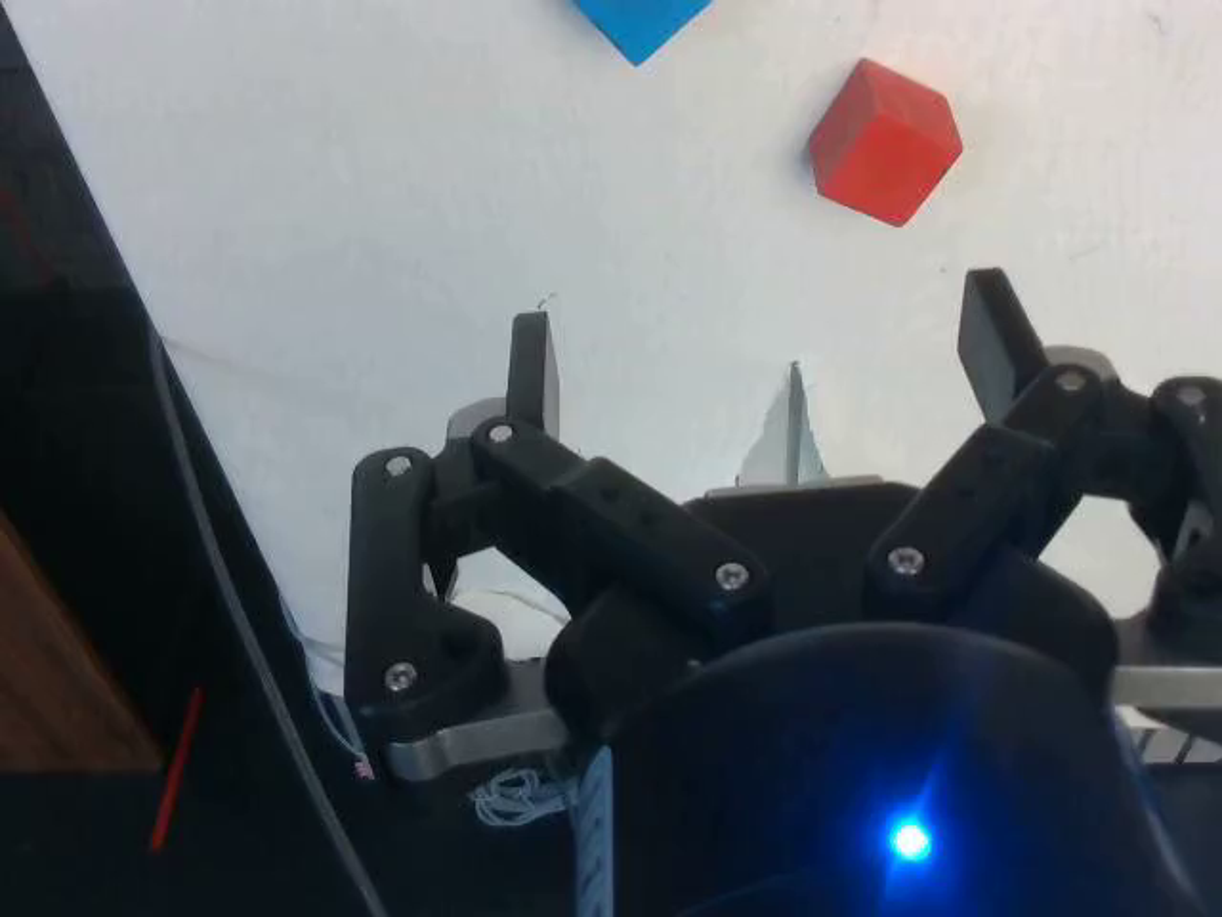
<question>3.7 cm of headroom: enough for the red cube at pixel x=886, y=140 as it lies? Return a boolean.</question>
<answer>False</answer>
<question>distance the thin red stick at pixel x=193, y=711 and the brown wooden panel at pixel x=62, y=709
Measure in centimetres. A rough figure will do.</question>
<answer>14 cm.</answer>
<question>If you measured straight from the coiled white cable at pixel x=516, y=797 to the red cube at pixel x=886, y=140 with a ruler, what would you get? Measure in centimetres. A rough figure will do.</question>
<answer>72 cm.</answer>
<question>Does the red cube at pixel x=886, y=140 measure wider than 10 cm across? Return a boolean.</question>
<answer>False</answer>
